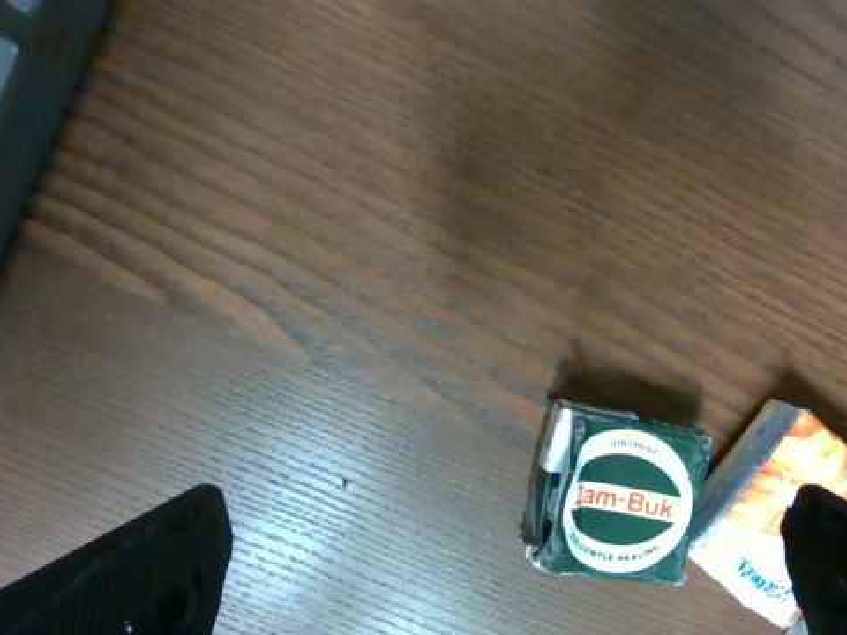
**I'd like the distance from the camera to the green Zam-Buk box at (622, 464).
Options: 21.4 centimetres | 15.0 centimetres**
21.4 centimetres

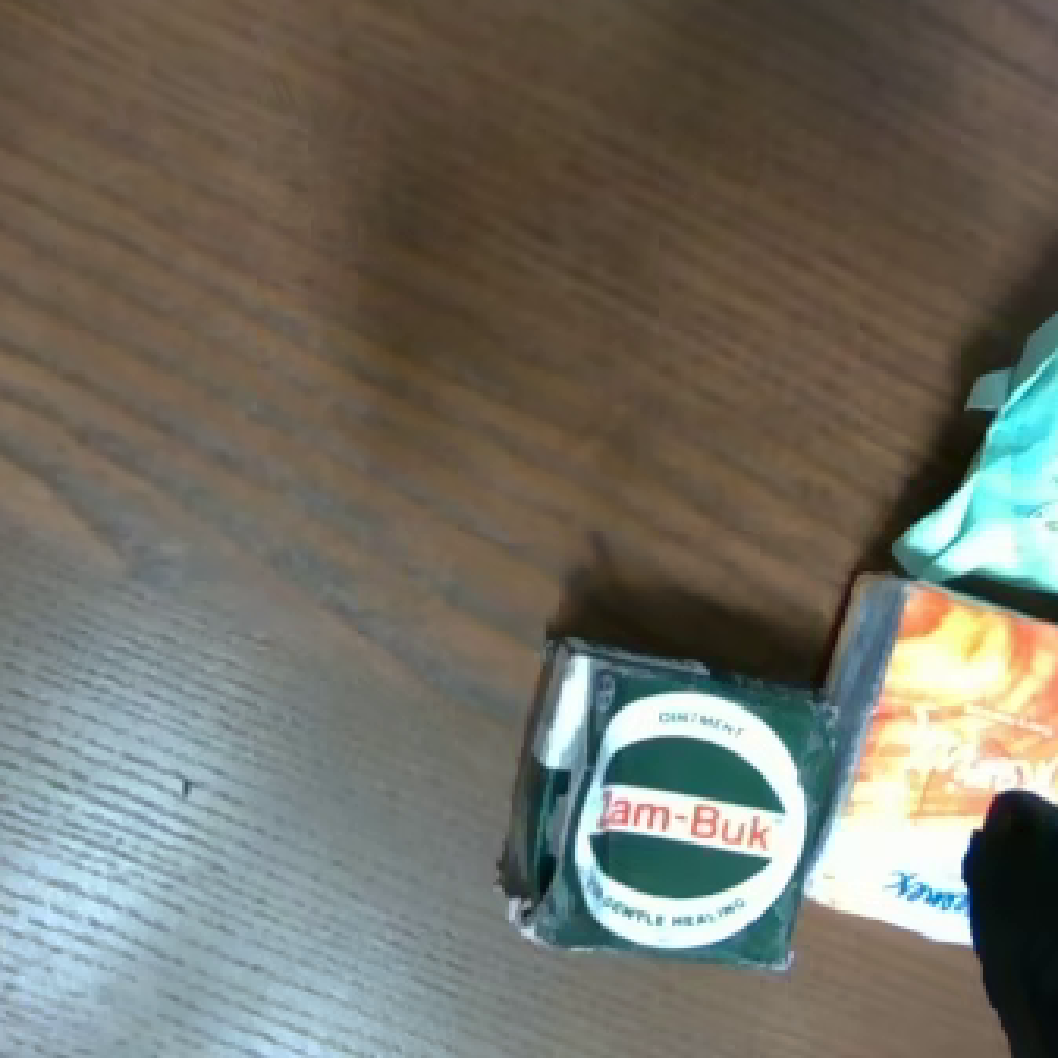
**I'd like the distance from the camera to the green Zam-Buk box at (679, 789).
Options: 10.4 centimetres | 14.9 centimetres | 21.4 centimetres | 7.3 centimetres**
21.4 centimetres

